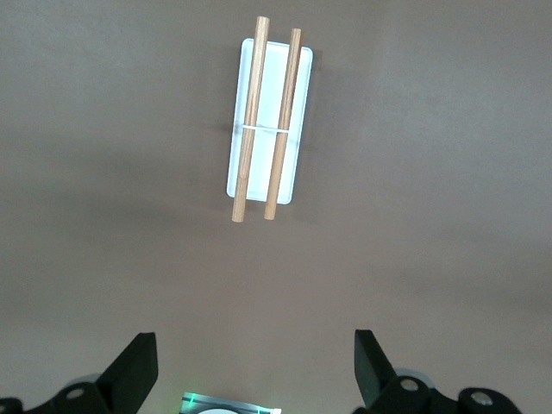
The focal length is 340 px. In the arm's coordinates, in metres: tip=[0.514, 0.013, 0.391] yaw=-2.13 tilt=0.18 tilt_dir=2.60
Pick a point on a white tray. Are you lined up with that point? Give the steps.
White tray: pixel (277, 51)
Where the gripper would land: (269, 198)
Offset right in the picture ≈ 0.014 m
Offset up in the picture ≈ 0.202 m
Picture right, in the arm's axes = (cos(yaw), sin(yaw)) = (cos(-2.13), sin(-2.13)) = (-0.531, -0.848)
Picture up, in the arm's axes = (-sin(yaw), cos(yaw)) = (0.848, -0.531)
Move = offset right × picture right + offset up × picture up = 0.014 × (-0.531, -0.848) + 0.202 × (0.848, -0.531) = (0.164, -0.119) m
Goal = tip + move = (0.514, 0.013) + (0.164, -0.119) = (0.678, -0.106) m
Length of the move = √(0.164² + (-0.119)²) = 0.203 m
Lined up (within 0.02 m)? 0.203 ≥ 0.02, so no
